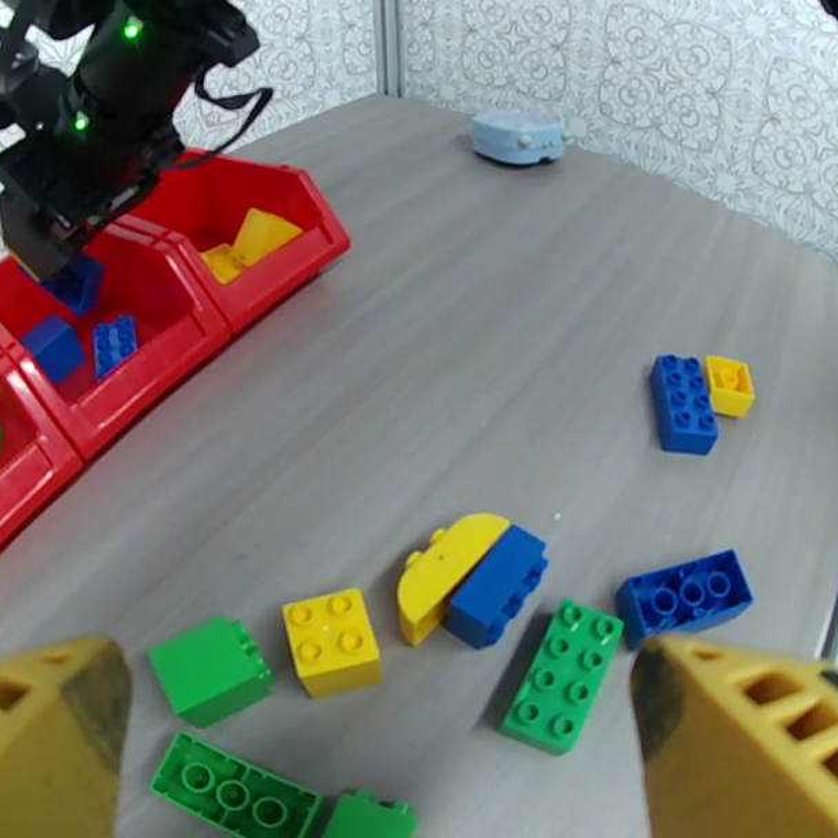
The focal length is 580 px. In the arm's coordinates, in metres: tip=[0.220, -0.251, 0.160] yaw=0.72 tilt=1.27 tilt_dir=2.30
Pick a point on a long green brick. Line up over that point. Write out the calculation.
Long green brick: pixel (546, 717)
Spot straight below the gripper: (390, 784)
Offset right in the image ≈ 0.062 m
Offset up in the image ≈ 0.020 m
Image right, in the arm's axes = (cos(yaw), sin(yaw)) = (cos(0.72), sin(0.72)) = (0.752, 0.659)
Image up, in the arm's axes = (-sin(yaw), cos(yaw)) = (-0.659, 0.752)
Move = offset right · image right + offset up · image up = 0.062 · (0.752, 0.659) + 0.020 · (-0.659, 0.752) = (0.033, 0.056) m
Goal = tip + move = (0.220, -0.251) + (0.033, 0.056) = (0.253, -0.195) m
Distance to move = √(0.033² + 0.056²) = 0.065 m
Already lined up (within 0.02 m)? 0.065 ≥ 0.02, so no
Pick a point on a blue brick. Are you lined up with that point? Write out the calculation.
Blue brick: pixel (699, 594)
Spot straight below the gripper: (390, 784)
Offset right in the image ≈ 0.147 m
Offset up in the image ≈ 0.064 m
Image right, in the arm's axes = (cos(yaw), sin(yaw)) = (cos(0.72), sin(0.72)) = (0.752, 0.659)
Image up, in the arm's axes = (-sin(yaw), cos(yaw)) = (-0.659, 0.752)
Move = offset right · image right + offset up · image up = 0.147 · (0.752, 0.659) + 0.064 · (-0.659, 0.752) = (0.068, 0.145) m
Goal = tip + move = (0.220, -0.251) + (0.068, 0.145) = (0.288, -0.106) m
Distance to move = √(0.068² + 0.145²) = 0.160 m
Lined up (within 0.02 m)? 0.160 ≥ 0.02, so no
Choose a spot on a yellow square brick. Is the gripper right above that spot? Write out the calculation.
Yellow square brick: pixel (332, 641)
Spot straight below the gripper: (390, 784)
Offset right in the image ≈ -0.021 m
Offset up in the image ≈ 0.053 m
Image right, in the arm's axes = (cos(yaw), sin(yaw)) = (cos(0.72), sin(0.72)) = (0.752, 0.659)
Image up, in the arm's axes = (-sin(yaw), cos(yaw)) = (-0.659, 0.752)
Move = offset right · image right + offset up · image up = -0.021 · (0.752, 0.659) + 0.053 · (-0.659, 0.752) = (-0.051, 0.026) m
Goal = tip + move = (0.220, -0.251) + (-0.051, 0.026) = (0.169, -0.225) m
Distance to move = √((-0.051)² + 0.026²) = 0.057 m
Lined up (within 0.02 m)? 0.057 ≥ 0.02, so no
